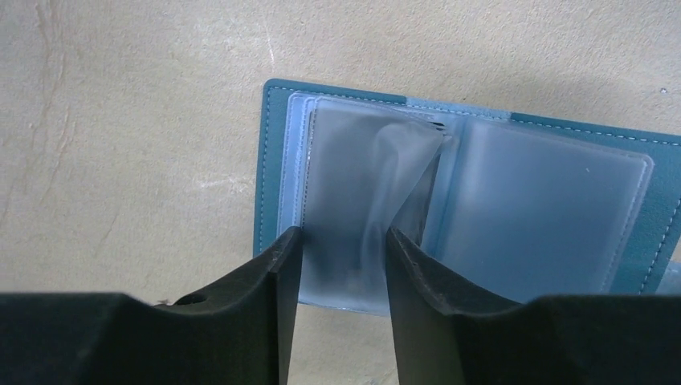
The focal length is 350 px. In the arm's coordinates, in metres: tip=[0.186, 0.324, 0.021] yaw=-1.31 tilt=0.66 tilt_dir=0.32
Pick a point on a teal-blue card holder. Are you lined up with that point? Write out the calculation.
Teal-blue card holder: pixel (274, 160)
Spot straight below the gripper: (344, 229)
Offset right in the picture ≈ -0.030 m
Offset up in the picture ≈ 0.030 m
Picture right, in the arm's axes = (cos(yaw), sin(yaw)) = (cos(-1.31), sin(-1.31)) = (0.258, -0.966)
Picture up, in the arm's axes = (-sin(yaw), cos(yaw)) = (0.966, 0.258)
Move = offset right × picture right + offset up × picture up = -0.030 × (0.258, -0.966) + 0.030 × (0.966, 0.258) = (0.021, 0.037) m
New position = tip + move = (0.186, 0.324) + (0.021, 0.037) = (0.207, 0.361) m
Distance to move = √(0.021² + 0.037²) = 0.043 m
Lined up (within 0.02 m)? 0.043 ≥ 0.02, so no
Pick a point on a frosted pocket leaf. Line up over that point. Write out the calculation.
Frosted pocket leaf: pixel (361, 184)
Spot straight below the gripper: (344, 229)
Offset right in the picture ≈ 0.008 m
Offset up in the picture ≈ 0.021 m
Picture right, in the arm's axes = (cos(yaw), sin(yaw)) = (cos(-1.31), sin(-1.31)) = (0.258, -0.966)
Picture up, in the arm's axes = (-sin(yaw), cos(yaw)) = (0.966, 0.258)
Move = offset right × picture right + offset up × picture up = 0.008 × (0.258, -0.966) + 0.021 × (0.966, 0.258) = (0.022, -0.002) m
New position = tip + move = (0.186, 0.324) + (0.022, -0.002) = (0.208, 0.322) m
Distance to move = √(0.022² + (-0.002)²) = 0.022 m
Already lined up (within 0.02 m)? 0.022 ≥ 0.02, so no
